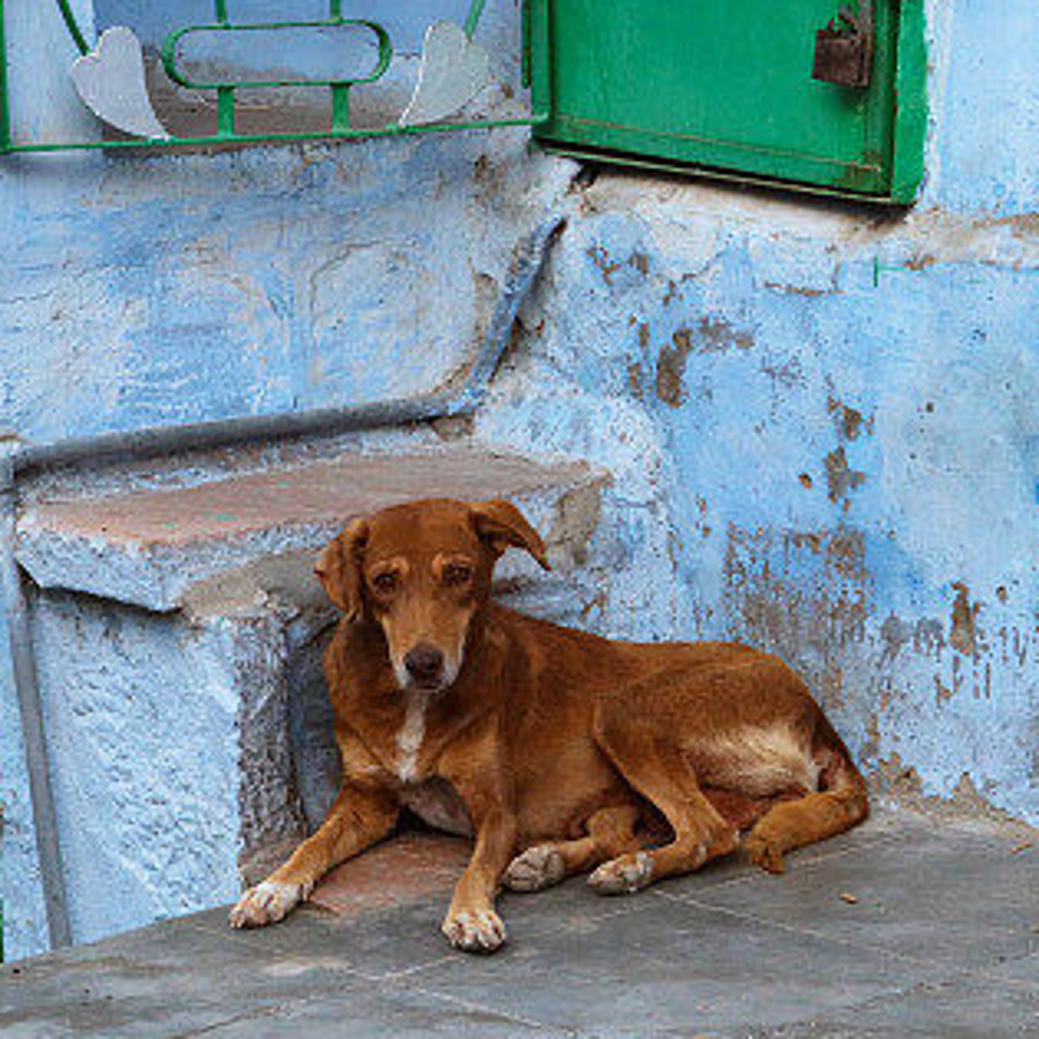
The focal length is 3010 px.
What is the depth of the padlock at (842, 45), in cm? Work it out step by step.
Edge pixels: (842, 10), (842, 89)
Physical span ≈ 16.6 cm
Apparent span = 89 - 10 = 79 px
Depth = focal length · physical span / apparent span = 3010 · 16.6 / 79 = 632.5 cm
